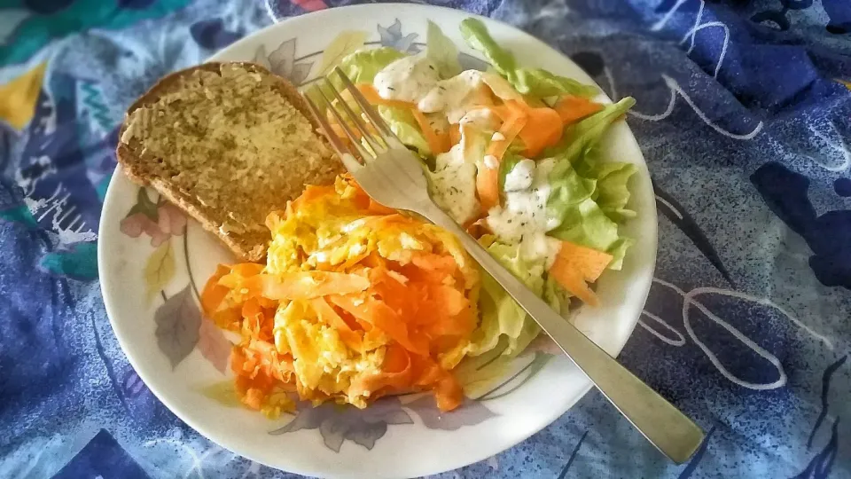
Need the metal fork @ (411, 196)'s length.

7.4 inches.

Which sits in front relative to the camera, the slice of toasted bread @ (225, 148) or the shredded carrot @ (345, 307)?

The shredded carrot.

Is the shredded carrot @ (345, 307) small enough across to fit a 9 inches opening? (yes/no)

Yes.

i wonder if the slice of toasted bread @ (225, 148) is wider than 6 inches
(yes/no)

No.

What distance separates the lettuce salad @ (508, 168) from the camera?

14.7 inches.

